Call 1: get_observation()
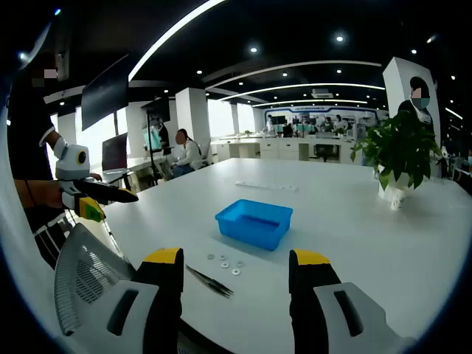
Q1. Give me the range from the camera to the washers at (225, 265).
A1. 29 centimeters

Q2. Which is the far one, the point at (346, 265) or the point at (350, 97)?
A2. the point at (350, 97)

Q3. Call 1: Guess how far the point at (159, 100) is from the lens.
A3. 169 centimeters

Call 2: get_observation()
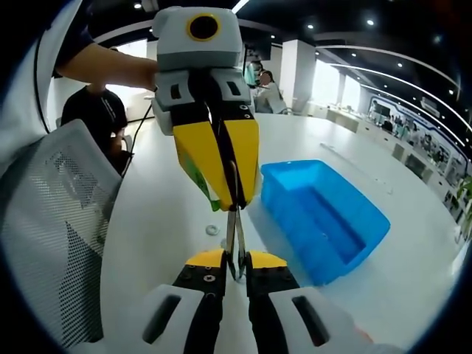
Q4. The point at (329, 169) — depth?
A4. 22 centimeters

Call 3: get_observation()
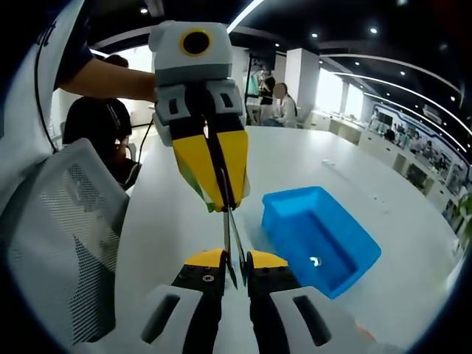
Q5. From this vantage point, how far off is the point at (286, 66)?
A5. 332 centimeters

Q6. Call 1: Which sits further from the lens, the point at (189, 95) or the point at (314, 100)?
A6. the point at (314, 100)

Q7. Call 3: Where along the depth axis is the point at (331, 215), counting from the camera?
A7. 22 centimeters

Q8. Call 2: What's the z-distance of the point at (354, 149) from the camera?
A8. 50 centimeters

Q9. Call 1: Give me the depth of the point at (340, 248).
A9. 27 centimeters

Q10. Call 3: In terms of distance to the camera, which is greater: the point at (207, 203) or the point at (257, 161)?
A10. the point at (257, 161)

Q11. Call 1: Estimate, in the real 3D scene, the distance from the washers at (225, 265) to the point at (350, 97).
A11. 676 centimeters

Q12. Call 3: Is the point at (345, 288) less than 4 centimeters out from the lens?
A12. no

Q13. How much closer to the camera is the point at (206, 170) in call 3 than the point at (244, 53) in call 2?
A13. 137 centimeters

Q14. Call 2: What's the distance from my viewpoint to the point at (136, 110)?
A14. 309 centimeters

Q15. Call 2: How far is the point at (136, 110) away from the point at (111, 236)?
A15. 426 centimeters

